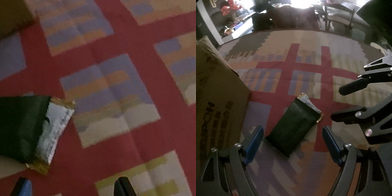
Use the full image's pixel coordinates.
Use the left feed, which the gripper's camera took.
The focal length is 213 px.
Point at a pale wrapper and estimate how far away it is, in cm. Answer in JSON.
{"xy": [56, 133], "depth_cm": 15.0}
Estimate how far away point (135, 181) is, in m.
0.14
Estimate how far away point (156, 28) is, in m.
0.17
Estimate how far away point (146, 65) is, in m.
0.16
